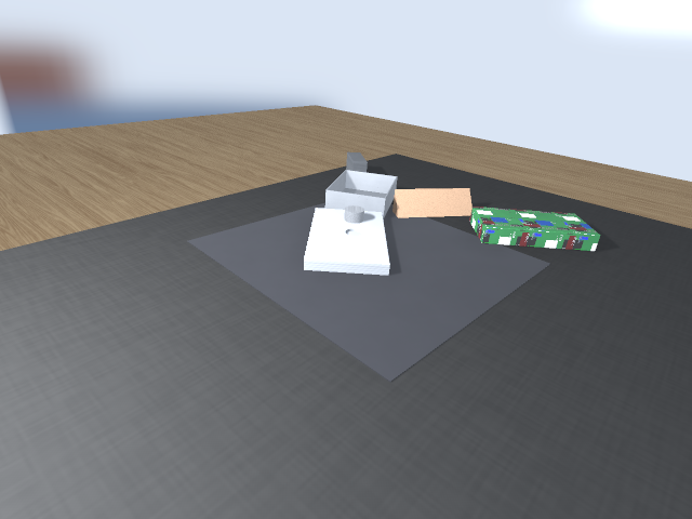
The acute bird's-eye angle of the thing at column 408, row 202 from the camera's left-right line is 13 deg.
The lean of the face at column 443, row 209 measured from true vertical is 37 deg.
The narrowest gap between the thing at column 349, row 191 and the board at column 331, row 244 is 6 millimeters.
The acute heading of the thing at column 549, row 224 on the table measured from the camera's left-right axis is 2 deg.
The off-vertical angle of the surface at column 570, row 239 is 1 deg.
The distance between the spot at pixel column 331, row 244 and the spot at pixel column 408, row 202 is 216 millimeters.
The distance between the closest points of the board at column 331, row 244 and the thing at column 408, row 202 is 36 millimeters.
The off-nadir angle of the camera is 63 deg.
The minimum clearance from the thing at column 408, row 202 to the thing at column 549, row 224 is 25 millimeters.
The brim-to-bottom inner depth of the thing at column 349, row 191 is 36 millimeters.
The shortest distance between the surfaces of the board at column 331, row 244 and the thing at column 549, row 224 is 151 millimeters.
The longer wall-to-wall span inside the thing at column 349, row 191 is 130 millimeters.
